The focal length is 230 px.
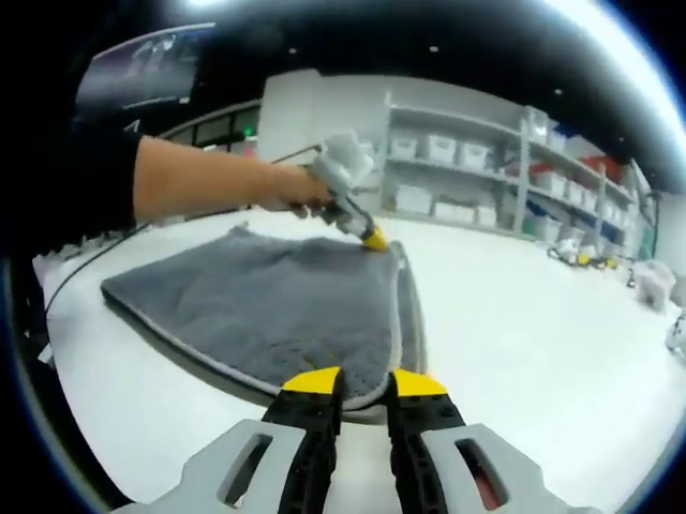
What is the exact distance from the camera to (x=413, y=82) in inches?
84.99

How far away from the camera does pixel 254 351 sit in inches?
5.10

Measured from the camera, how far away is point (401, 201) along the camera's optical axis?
7.550 ft

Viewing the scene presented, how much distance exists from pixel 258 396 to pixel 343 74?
3.336 metres

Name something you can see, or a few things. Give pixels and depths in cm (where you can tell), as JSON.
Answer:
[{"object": "counter", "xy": [536, 343], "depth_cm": 15.8}, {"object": "towel", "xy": [268, 295]}]

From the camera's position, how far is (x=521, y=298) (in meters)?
0.260

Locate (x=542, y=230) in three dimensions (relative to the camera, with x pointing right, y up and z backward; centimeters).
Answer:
(221.9, 43.2, -203.5)

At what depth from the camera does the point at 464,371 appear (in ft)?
0.442

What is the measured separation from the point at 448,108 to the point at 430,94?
0.296 metres

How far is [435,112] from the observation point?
1.732m

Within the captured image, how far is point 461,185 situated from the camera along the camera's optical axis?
2.477m

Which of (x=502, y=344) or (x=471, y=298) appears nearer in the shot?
(x=502, y=344)

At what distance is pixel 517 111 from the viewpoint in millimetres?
2007

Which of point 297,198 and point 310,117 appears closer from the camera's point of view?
point 297,198

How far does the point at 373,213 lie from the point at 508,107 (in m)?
2.529

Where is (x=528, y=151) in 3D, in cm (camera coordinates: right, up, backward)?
(208.2, 140.4, -191.0)

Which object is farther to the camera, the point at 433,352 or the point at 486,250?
the point at 486,250

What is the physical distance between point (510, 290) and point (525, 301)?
39mm
